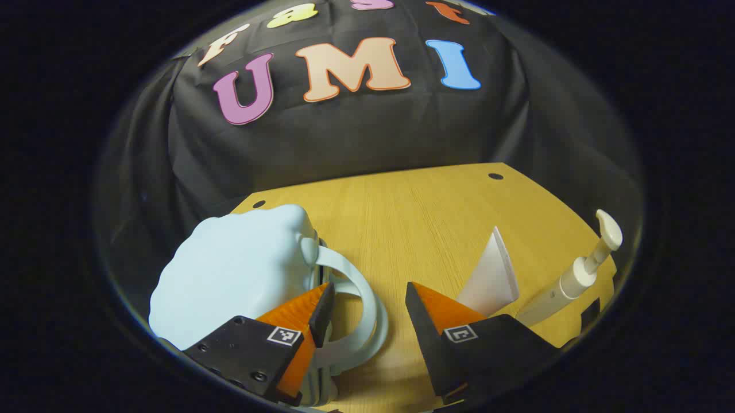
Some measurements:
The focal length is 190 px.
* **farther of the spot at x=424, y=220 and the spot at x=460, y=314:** spot at x=424, y=220
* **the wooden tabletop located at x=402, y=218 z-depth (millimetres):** 397
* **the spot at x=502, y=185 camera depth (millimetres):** 446
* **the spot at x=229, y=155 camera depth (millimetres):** 563
